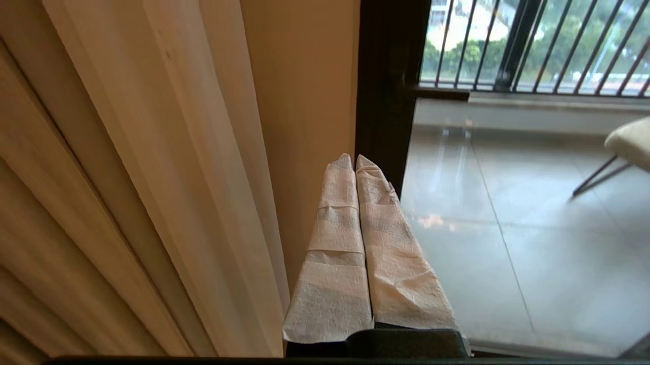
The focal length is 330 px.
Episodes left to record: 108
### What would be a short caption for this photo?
Wrapped gripper fingers beside a curtain and balcony

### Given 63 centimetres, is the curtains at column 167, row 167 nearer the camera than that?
yes

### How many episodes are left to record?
108 episodes

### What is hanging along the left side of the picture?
It is a beige curtain with long folds.

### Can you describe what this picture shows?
A gripper with cloth- or tape-wrapped fingers points toward a dark frame between a beige curtain and a pale tiled area with a railing and greenery beyond.

